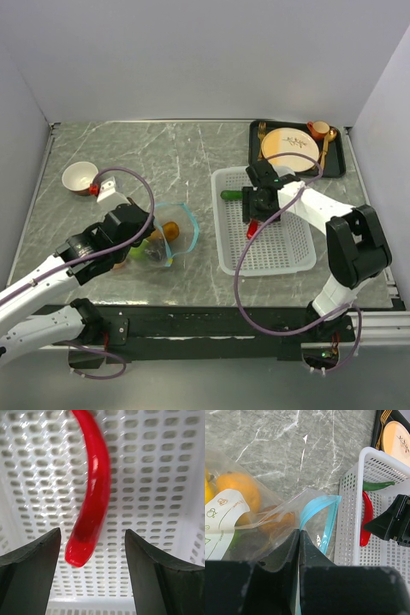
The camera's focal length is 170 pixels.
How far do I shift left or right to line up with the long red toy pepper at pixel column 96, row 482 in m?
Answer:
0.004m to the right
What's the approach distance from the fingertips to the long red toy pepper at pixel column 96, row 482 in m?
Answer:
Roughly 0.028m
